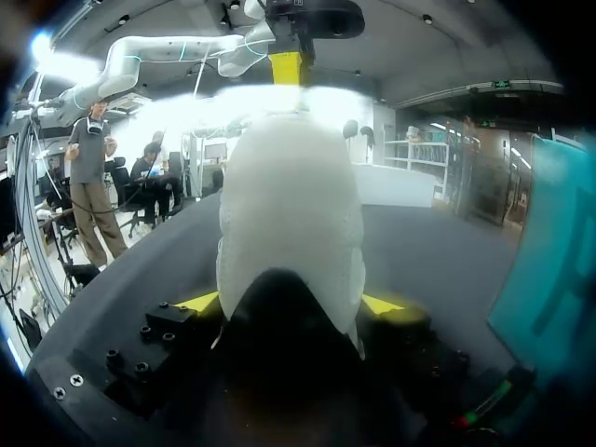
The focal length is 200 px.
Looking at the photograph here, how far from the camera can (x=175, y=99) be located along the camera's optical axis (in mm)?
3441

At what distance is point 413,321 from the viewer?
0.065 meters

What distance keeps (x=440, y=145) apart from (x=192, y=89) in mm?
5416

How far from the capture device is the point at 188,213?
0.376 m

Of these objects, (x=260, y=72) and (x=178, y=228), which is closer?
(x=178, y=228)

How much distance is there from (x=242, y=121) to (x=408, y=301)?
1885 millimetres

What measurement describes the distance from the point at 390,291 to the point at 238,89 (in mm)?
4908

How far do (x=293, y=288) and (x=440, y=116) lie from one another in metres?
5.159

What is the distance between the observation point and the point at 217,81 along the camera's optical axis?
350.3 centimetres

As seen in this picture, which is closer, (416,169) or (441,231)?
(441,231)

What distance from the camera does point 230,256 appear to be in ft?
0.245

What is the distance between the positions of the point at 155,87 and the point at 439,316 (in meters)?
6.028

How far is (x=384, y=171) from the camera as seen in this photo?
440mm

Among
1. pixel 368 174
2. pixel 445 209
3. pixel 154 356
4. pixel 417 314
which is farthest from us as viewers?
pixel 445 209

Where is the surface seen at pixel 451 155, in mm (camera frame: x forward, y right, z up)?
(2314, 2656, 1184)

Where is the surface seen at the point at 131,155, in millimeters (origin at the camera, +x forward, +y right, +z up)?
(2911, -3364, 1472)

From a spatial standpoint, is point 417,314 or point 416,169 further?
point 416,169

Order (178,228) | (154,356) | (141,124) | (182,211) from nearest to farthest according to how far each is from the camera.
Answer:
1. (154,356)
2. (178,228)
3. (182,211)
4. (141,124)

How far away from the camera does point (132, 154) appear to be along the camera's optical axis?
9.589ft

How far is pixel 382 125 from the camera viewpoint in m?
4.211

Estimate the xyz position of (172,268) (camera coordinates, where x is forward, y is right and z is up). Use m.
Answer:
(0.179, -0.127, -0.045)

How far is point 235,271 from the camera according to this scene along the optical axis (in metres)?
0.075

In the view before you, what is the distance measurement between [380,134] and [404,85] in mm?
1536
